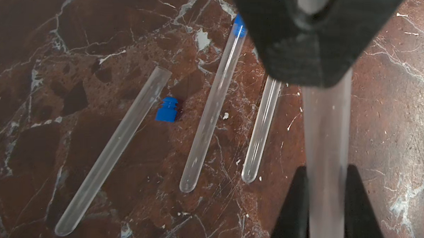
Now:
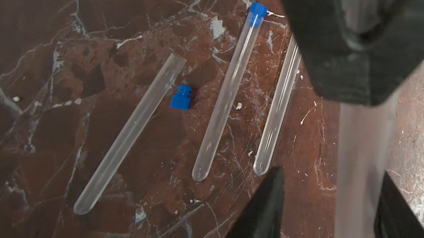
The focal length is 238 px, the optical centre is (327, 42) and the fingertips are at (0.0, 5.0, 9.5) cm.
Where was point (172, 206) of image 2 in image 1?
[159, 221]
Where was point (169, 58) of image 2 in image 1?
[154, 71]
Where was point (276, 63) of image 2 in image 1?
[262, 72]
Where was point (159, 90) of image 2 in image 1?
[144, 104]
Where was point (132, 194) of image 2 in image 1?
[117, 212]
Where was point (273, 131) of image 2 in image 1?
[260, 139]
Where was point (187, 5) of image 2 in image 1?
[171, 18]
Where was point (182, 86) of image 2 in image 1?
[168, 99]
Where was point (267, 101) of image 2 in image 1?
[253, 110]
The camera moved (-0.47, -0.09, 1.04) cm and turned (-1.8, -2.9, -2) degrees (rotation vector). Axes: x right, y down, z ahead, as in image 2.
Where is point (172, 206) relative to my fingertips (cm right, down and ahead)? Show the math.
Same point in image 1: (159, 221)
Lens distortion: small
Corrected for the turn = (159, 221) rotated by (1.8, 2.9, 2) degrees = (174, 199)
Shift in y = 199 − 206 = -7 px, too small to triangulate
Depth by eye ≈ 21.5 cm
Right of the camera ≈ -14.1 cm
Down from the camera ≈ 13.9 cm
Offset = (right, down, depth) − fingertips = (-14.1, 13.9, 21.5) − (0.0, 5.0, 9.5) = (-14.1, 8.9, 12.0) cm
Between the fingers? no
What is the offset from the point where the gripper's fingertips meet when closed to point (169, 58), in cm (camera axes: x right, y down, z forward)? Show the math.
Same point in image 1: (154, 71)
Lens distortion: small
Corrected for the turn = (154, 71) rotated by (1.8, 2.9, 2) degrees = (171, 57)
Shift in x = 171 − 169 = 2 px, too small to triangulate
Depth by eye ≈ 22.8 cm
Right of the camera = (x − centre x) × depth ÷ focal length = (169 − 327) × 22.8 ÷ 238 = -15.1 cm
Down from the camera = (y − centre y) × depth ÷ focal length = (58 − 42) × 22.8 ÷ 238 = 1.5 cm
Offset = (right, down, depth) − fingertips = (-15.1, 1.5, 22.8) − (0.0, 5.0, 9.5) = (-15.1, -3.5, 13.3) cm
Between the fingers? no
